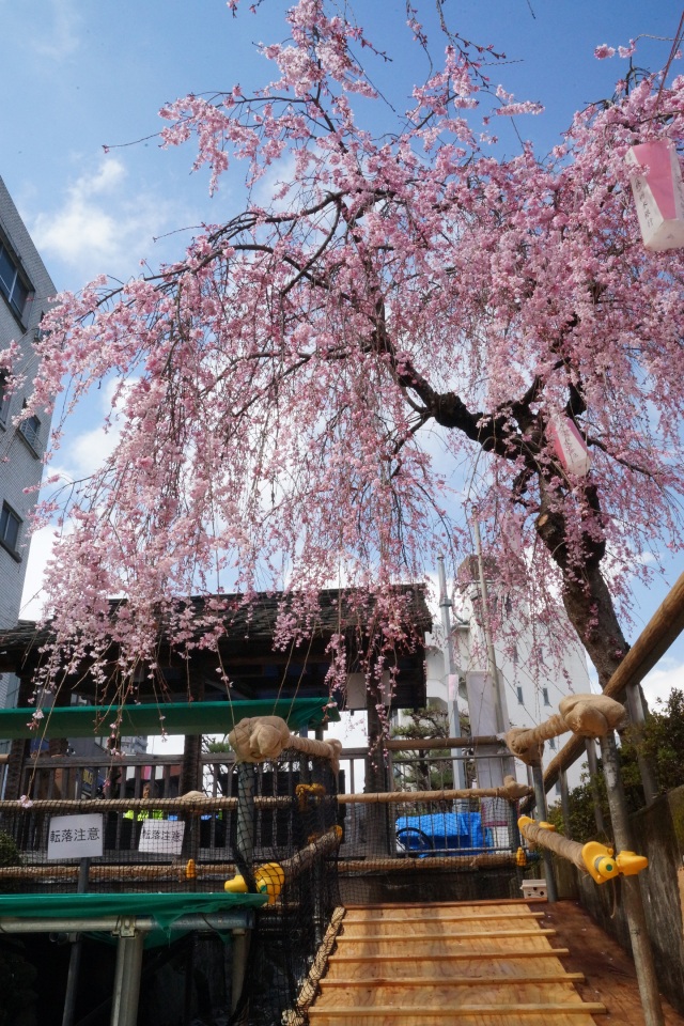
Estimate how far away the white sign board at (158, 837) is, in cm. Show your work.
Edges: (139, 837), (183, 837)
Actual size ≈ 34.6 cm
Apparent size = 183 − 139 = 44 px
Focal length ≈ 760 px
Distance from the camera = focal length × actual size / apparent size = 760 × 34.6 / 44 = 597.6 cm
